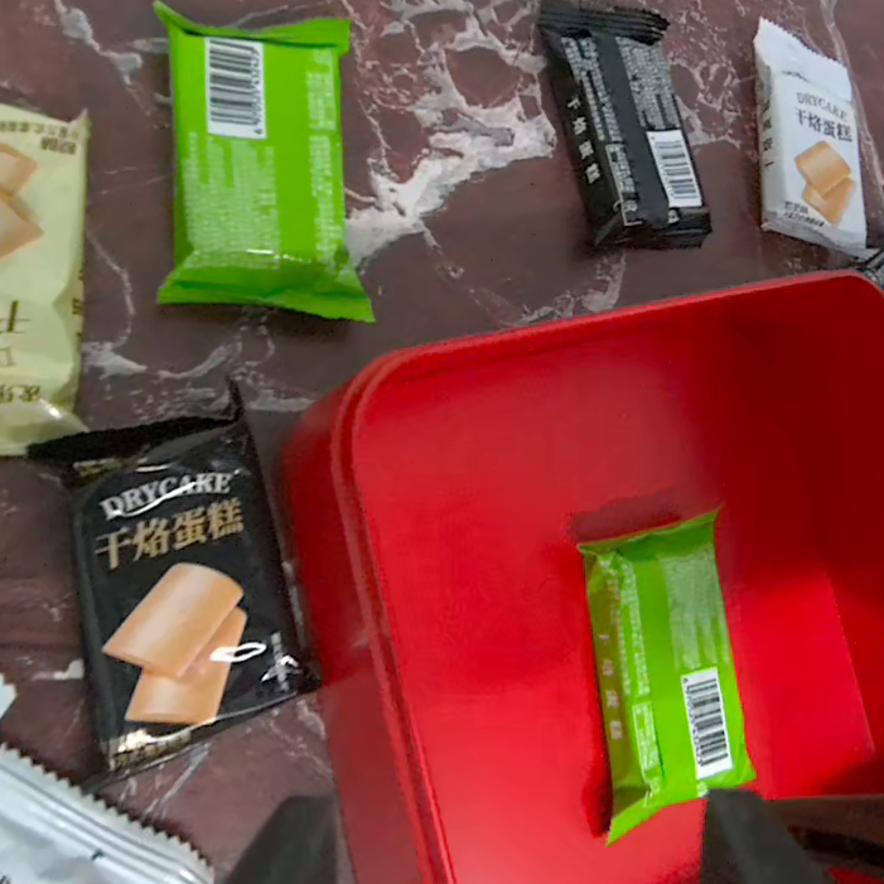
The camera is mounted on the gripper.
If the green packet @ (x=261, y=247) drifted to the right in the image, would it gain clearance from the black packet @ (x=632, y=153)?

no

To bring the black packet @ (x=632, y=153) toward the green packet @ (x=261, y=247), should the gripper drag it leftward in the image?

yes

